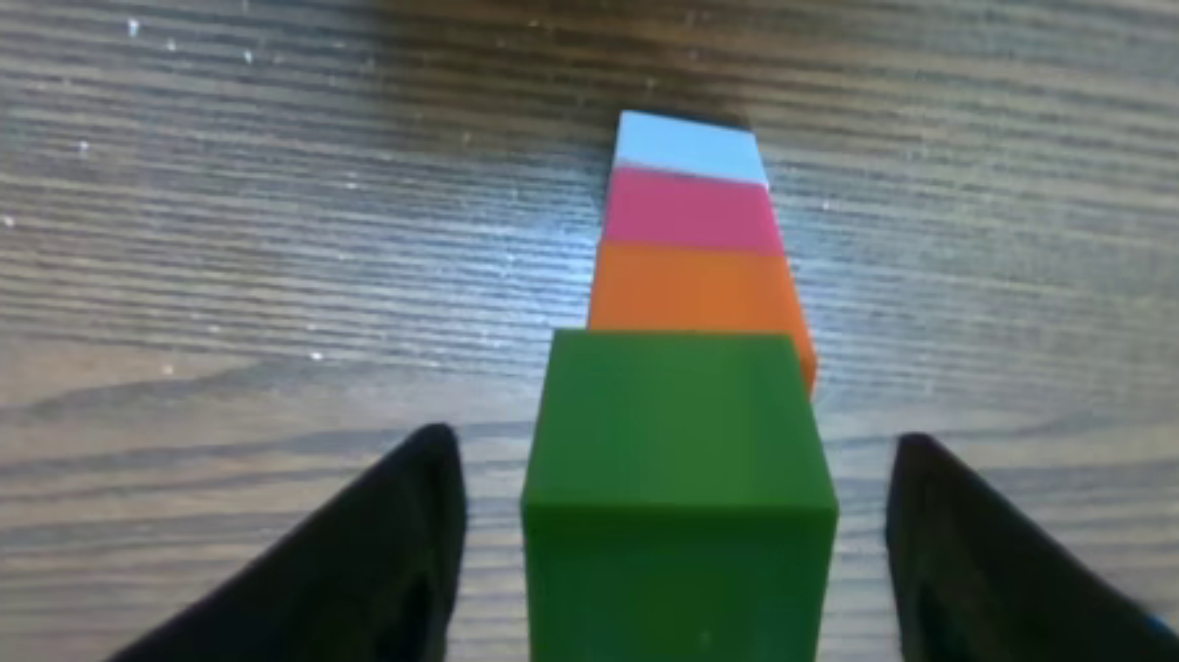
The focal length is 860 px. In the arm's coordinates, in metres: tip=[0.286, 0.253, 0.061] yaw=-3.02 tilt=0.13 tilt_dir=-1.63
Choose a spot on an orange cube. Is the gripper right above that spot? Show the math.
Orange cube: at (699, 289)
Where the gripper would land: (673, 476)
Gap right in the image ≈ 0.003 m
Gap up in the image ≈ 0.018 m
Image right, in the arm's axes = (cos(yaw), sin(yaw)) = (cos(-3.02), sin(-3.02)) = (-0.993, -0.121)
Image up, in the arm's axes = (-sin(yaw), cos(yaw)) = (0.121, -0.993)
Move = gap right · image right + gap up · image up = 0.003 · (-0.993, -0.121) + 0.018 · (0.121, -0.993) = (-0.001, -0.018) m
Goal = tip + move = (0.286, 0.253) + (-0.001, -0.018) = (0.285, 0.235) m
Distance to move = √((-0.001)² + (-0.018)²) = 0.018 m
Lined up (within 0.02 m)? 0.018 < 0.02, so yes
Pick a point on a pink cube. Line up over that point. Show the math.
Pink cube: at (688, 210)
Where the gripper would land: (673, 476)
Gap right in the image ≈ 0.002 m
Gap up in the image ≈ 0.019 m
Image right, in the arm's axes = (cos(yaw), sin(yaw)) = (cos(-3.02), sin(-3.02)) = (-0.993, -0.121)
Image up, in the arm's axes = (-sin(yaw), cos(yaw)) = (0.121, -0.993)
Move = gap right · image right + gap up · image up = 0.002 · (-0.993, -0.121) + 0.019 · (0.121, -0.993) = (0.000, -0.019) m
Goal = tip + move = (0.286, 0.253) + (0.000, -0.019) = (0.286, 0.234) m
Distance to move = √(0.000² + (-0.019)²) = 0.019 m
Lined up before moving (within 0.02 m)? 0.019 < 0.02, so yes
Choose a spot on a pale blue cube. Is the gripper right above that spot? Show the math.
Pale blue cube: at (694, 147)
Where the gripper would land: (673, 476)
Gap right in the image ≈ 0.004 m
Gap up in the image ≈ 0.021 m
Image right, in the arm's axes = (cos(yaw), sin(yaw)) = (cos(-3.02), sin(-3.02)) = (-0.993, -0.121)
Image up, in the arm's axes = (-sin(yaw), cos(yaw)) = (0.121, -0.993)
Move = gap right · image right + gap up · image up = 0.004 · (-0.993, -0.121) + 0.021 · (0.121, -0.993) = (-0.001, -0.021) m
Goal = tip + move = (0.286, 0.253) + (-0.001, -0.021) = (0.285, 0.232) m
Distance to move = √((-0.001)² + (-0.021)²) = 0.021 m
Lined up (within 0.02 m)? 0.021 ≥ 0.02, so no
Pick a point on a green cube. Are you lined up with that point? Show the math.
Green cube: at (680, 419)
Where the gripper would land: (673, 476)
Gap right in the image ≈ 0.000 m
Gap up in the image ≈ 0.019 m
Image right, in the arm's axes = (cos(yaw), sin(yaw)) = (cos(-3.02), sin(-3.02)) = (-0.993, -0.121)
Image up, in the arm's axes = (-sin(yaw), cos(yaw)) = (0.121, -0.993)
Move = gap right · image right + gap up · image up = 0.000 · (-0.993, -0.121) + 0.019 · (0.121, -0.993) = (0.002, -0.019) m
Goal = tip + move = (0.286, 0.253) + (0.002, -0.019) = (0.288, 0.234) m
Distance to move = √(0.002² + (-0.019)²) = 0.019 m
Lined up (within 0.02 m)? 0.019 < 0.02, so yes
